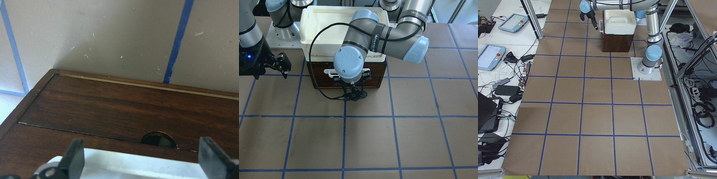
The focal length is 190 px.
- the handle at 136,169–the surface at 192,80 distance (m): 0.164
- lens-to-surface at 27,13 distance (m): 0.266
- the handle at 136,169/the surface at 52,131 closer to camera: handle at 136,169
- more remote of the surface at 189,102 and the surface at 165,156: surface at 189,102
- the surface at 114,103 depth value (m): 0.253
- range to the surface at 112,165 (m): 0.180
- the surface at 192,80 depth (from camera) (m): 0.281
